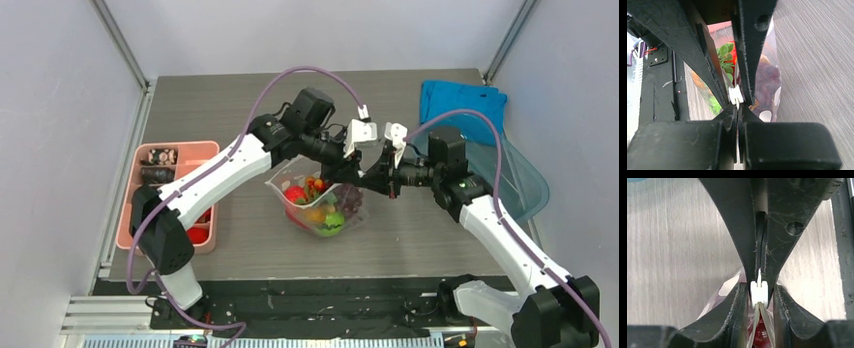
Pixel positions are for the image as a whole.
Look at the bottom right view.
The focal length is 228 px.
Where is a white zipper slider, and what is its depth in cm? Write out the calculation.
Pixel: (759, 289)
Opposite edges: (759, 268), (759, 302)
Size in pixels = 302 - 268 = 34 px
Actual size ≈ 2.0 cm
Distance from the camera = focal length × actual size / size in pixels = 228 × 2.0 / 34 = 13.4 cm
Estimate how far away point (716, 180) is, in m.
0.084
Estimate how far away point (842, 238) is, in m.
0.401
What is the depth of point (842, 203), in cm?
41.1
